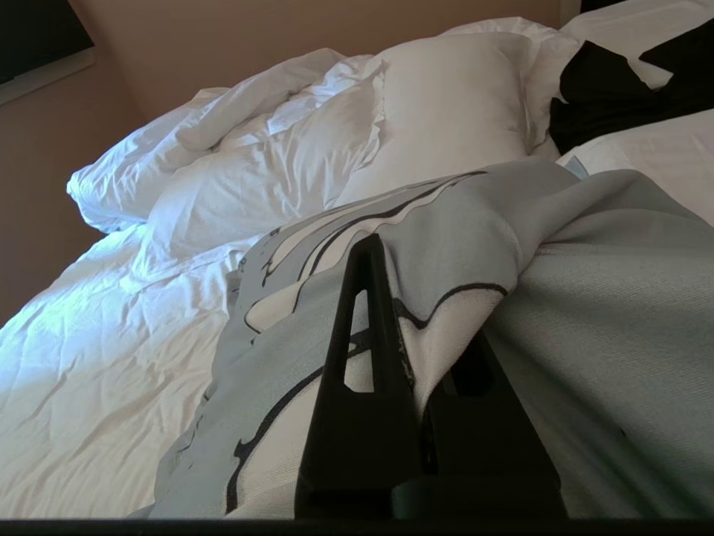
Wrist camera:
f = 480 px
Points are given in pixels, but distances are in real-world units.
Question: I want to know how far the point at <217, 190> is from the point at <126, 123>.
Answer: 205 cm

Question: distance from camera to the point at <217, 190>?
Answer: 118 cm

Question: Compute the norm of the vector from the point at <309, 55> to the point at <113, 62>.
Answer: 163 cm

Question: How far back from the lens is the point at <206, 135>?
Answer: 155 cm

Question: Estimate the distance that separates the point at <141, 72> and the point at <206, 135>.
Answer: 162 cm

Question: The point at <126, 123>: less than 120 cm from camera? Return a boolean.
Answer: False

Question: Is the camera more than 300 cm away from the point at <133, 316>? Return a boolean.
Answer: False

